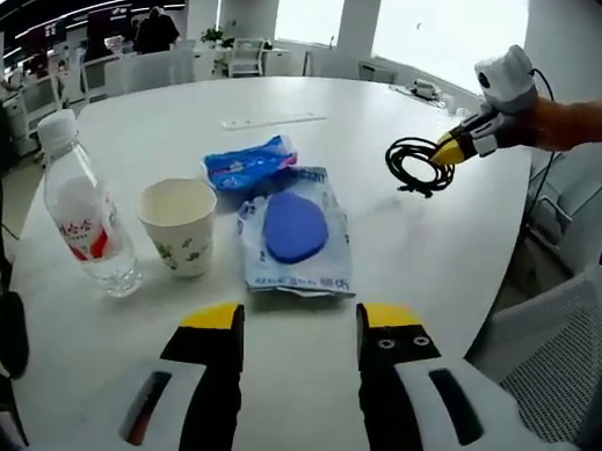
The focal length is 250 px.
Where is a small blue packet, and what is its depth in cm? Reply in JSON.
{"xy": [238, 171], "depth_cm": 32.8}
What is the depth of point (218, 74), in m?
3.113
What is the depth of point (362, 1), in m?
2.368
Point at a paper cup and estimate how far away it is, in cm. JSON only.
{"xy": [175, 206], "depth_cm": 21.5}
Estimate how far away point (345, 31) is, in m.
2.788
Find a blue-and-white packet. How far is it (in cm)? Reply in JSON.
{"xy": [325, 273], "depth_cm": 24.3}
